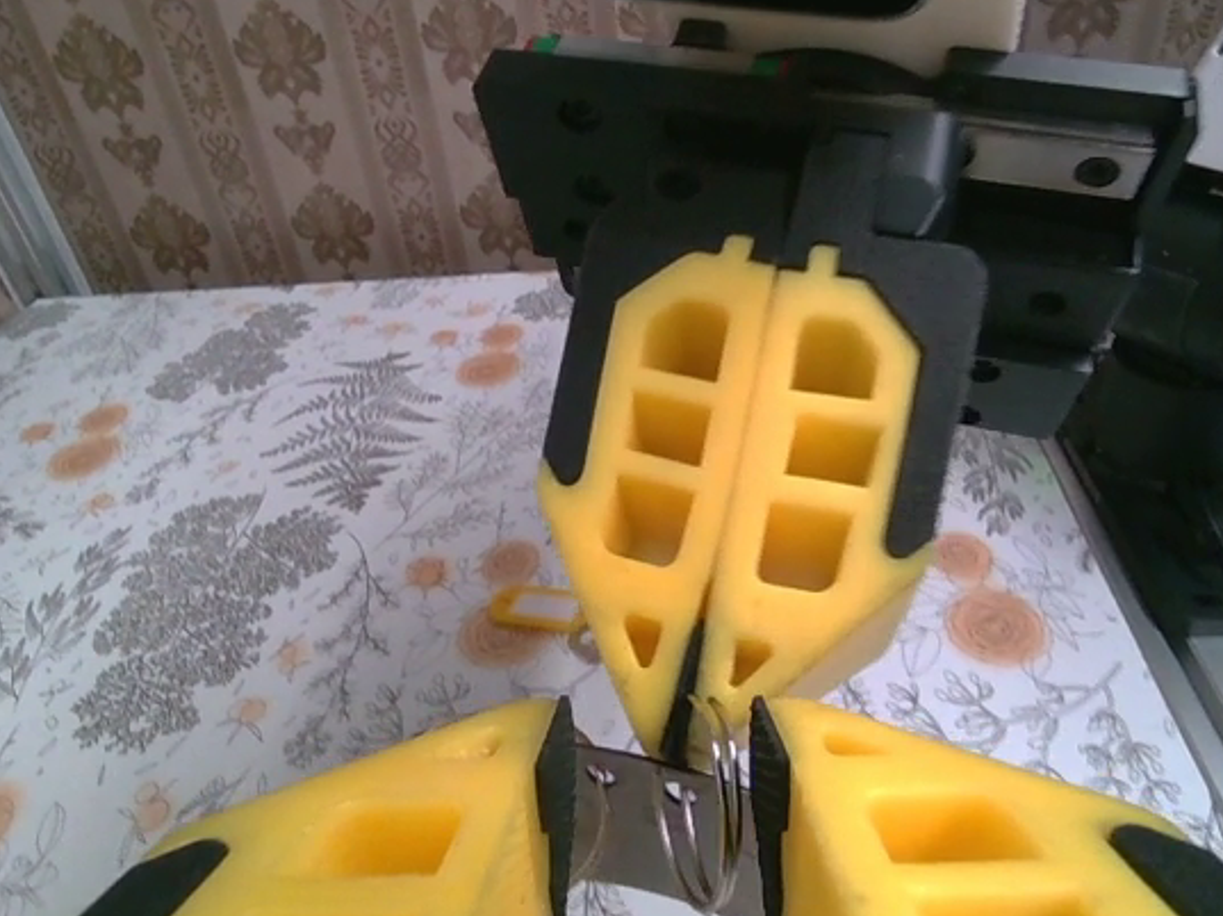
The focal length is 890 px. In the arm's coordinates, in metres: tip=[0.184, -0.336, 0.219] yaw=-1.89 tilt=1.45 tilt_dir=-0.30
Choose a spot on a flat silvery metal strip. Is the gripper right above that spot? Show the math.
Flat silvery metal strip: at (634, 837)
Spot straight below the gripper: (684, 838)
Offset right in the image ≈ -0.005 m
Offset up in the image ≈ 0.000 m
Image right, in the arm's axes = (cos(yaw), sin(yaw)) = (cos(-1.89), sin(-1.89)) = (-0.314, -0.949)
Image up, in the arm's axes = (-sin(yaw), cos(yaw)) = (0.949, -0.314)
Move = offset right × image right + offset up × image up = -0.005 × (-0.314, -0.949) + 0.000 × (0.949, -0.314) = (0.002, 0.005) m
Goal = tip + move = (0.184, -0.336) + (0.002, 0.005) = (0.186, -0.331) m
Length of the move = √(0.002² + 0.005²) = 0.005 m
Lined up (within 0.02 m)? 0.005 < 0.02, so yes
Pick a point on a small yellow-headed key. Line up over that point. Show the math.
Small yellow-headed key: at (524, 607)
Spot straight below the gripper: (684, 838)
Offset right in the image ≈ -0.080 m
Offset up in the image ≈ 0.218 m
Image right, in the arm's axes = (cos(yaw), sin(yaw)) = (cos(-1.89), sin(-1.89)) = (-0.314, -0.949)
Image up, in the arm's axes = (-sin(yaw), cos(yaw)) = (0.949, -0.314)
Move = offset right × image right + offset up × image up = -0.080 × (-0.314, -0.949) + 0.218 × (0.949, -0.314) = (0.232, 0.007) m
Goal = tip + move = (0.184, -0.336) + (0.232, 0.007) = (0.416, -0.329) m
Length of the move = √(0.232² + 0.007²) = 0.232 m
Lined up already (within 0.02 m)? 0.232 ≥ 0.02, so no
